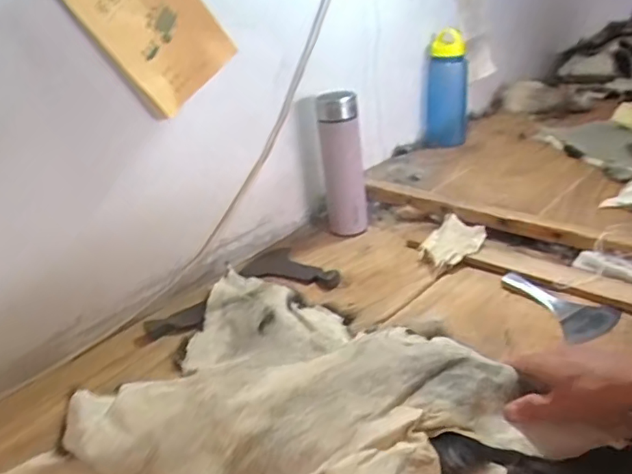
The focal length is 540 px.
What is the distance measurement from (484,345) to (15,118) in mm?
584

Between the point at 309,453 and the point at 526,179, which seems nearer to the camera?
the point at 309,453

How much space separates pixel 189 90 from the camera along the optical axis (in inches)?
25.96

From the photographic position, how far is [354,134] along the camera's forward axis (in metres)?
0.817

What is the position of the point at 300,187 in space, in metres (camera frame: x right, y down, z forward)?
(-0.025, -0.081, 0.874)

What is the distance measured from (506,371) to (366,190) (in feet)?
1.648

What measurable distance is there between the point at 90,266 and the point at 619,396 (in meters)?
0.605

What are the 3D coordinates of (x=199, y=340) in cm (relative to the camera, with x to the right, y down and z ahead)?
(-14.4, 12.8, 66.2)

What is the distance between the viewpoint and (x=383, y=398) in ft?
1.400

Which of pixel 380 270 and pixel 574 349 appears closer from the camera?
pixel 574 349

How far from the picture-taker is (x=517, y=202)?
90.5 centimetres

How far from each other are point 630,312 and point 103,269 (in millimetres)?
660

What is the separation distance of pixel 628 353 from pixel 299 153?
0.517m

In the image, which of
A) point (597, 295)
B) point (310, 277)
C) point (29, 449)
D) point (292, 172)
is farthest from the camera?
point (292, 172)

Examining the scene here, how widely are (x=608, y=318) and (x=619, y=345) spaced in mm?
50

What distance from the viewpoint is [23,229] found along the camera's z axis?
0.639 m

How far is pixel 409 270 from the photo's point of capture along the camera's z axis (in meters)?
0.778

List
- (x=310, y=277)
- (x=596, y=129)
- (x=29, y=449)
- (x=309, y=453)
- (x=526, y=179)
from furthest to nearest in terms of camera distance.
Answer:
(x=596, y=129) > (x=526, y=179) > (x=310, y=277) > (x=29, y=449) > (x=309, y=453)

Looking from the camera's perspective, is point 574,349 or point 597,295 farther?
point 597,295

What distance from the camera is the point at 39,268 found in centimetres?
65.5

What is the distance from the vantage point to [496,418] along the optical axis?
0.457 m

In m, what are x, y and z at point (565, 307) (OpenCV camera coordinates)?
(0.304, 0.086, 0.654)

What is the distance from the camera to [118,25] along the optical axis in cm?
58.6
